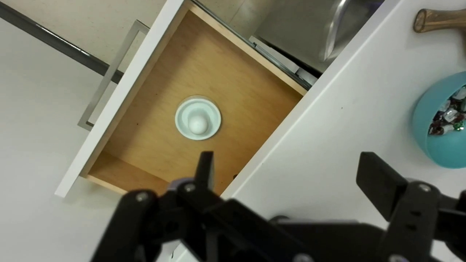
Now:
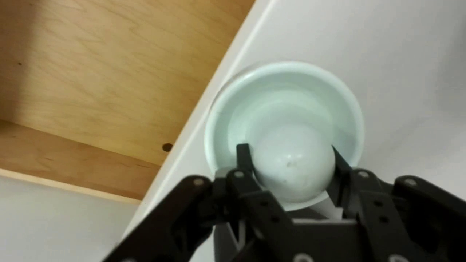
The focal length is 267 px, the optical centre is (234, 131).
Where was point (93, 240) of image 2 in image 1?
hidden
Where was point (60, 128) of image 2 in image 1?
[146, 165]
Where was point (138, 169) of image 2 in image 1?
hidden
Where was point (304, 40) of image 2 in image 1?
[311, 137]
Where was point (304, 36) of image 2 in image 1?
[311, 135]
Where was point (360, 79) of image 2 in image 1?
[339, 158]
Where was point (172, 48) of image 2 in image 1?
[228, 123]
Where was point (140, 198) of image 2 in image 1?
hidden
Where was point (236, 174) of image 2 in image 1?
on the gripper
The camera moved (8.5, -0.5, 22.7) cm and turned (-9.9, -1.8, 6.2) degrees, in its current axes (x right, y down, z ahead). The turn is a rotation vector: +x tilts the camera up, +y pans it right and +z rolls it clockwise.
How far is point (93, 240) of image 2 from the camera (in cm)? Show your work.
Same point in image 1: hidden, so can't triangulate
Depth by eye ≈ 40.0 cm
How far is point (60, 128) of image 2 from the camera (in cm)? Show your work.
Same point in image 1: (146, 165)
Lens distortion: small
Corrected for the turn = (146, 165) rotated by (9.9, 1.8, -6.2) degrees = (158, 127)
Shift in x = 158 - 60 = 98 px
Pixels from centre = 158 - 234 = -76 px
Depth = (focal length · move right - pixels from centre · move ahead) / shift = (267 · 8.5 - (-76) · 22.7) / 98 = (2269.5 - (-1725.2)) / 98 = 3994.7 / 98 = 40.8 cm
